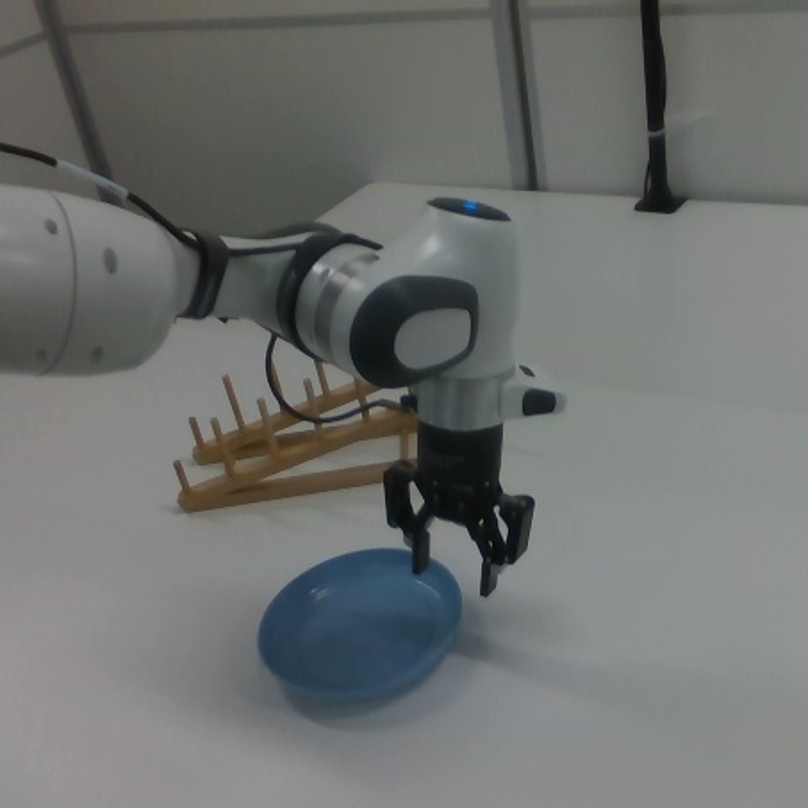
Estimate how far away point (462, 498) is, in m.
0.946
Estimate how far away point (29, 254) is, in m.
0.588
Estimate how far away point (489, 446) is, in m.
0.917
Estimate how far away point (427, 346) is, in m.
0.805
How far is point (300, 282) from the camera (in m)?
0.824
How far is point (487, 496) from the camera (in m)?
0.939
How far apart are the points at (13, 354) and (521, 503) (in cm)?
45.3
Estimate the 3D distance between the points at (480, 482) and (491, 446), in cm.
3.3
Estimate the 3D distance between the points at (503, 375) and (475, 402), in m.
0.033
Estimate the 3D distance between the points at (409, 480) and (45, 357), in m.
0.412
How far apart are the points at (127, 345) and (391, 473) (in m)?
0.365
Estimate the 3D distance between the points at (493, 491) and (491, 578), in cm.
8.6
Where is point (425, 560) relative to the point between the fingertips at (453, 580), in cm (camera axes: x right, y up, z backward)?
-2.8, 1.6, -1.4
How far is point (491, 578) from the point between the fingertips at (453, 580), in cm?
4.7
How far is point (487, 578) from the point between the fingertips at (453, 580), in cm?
4.7
